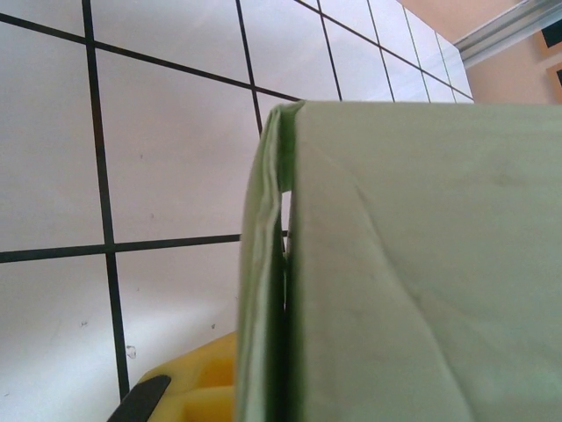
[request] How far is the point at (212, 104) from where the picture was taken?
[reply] Around 206 millimeters
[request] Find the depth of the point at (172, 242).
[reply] Around 169 millimeters
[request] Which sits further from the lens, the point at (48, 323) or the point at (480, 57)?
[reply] The point at (480, 57)
